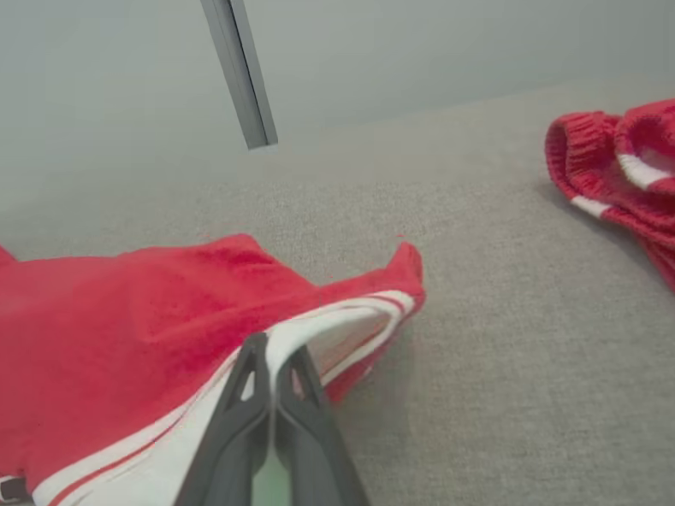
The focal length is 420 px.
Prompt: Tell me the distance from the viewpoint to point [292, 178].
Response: 352 millimeters.

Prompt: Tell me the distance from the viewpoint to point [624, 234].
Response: 239 millimeters.

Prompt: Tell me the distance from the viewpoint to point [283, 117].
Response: 725 millimeters.

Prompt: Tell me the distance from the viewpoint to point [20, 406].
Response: 162 millimeters.

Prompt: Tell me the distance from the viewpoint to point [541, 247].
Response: 240 millimeters.

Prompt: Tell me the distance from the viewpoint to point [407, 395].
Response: 179 millimeters.

